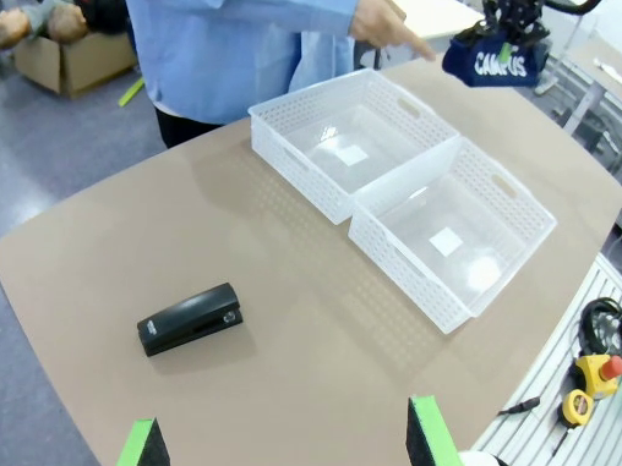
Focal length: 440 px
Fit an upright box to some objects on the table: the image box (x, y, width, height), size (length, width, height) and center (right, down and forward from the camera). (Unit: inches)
1. black stapler: [137, 283, 105, 73]; [4.5, 1.4, 2.0]; [-5.2, 3.9, 18.5] in

